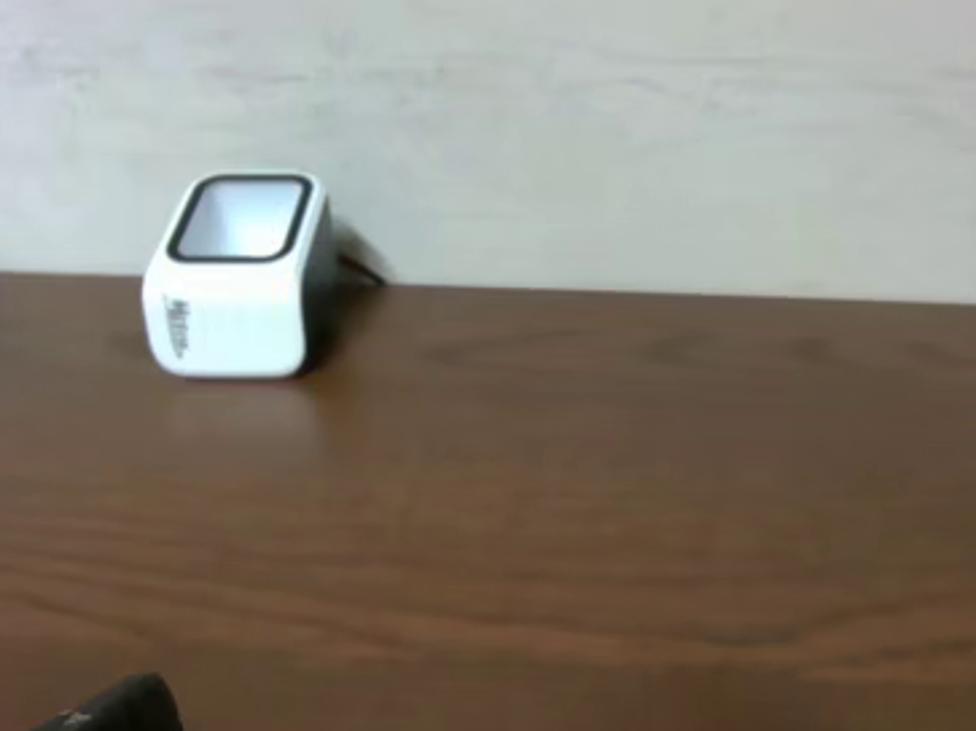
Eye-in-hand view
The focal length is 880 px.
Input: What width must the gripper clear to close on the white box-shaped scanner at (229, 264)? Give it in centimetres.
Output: 8.8 cm.
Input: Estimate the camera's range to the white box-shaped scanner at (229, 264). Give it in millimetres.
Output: 481 mm.
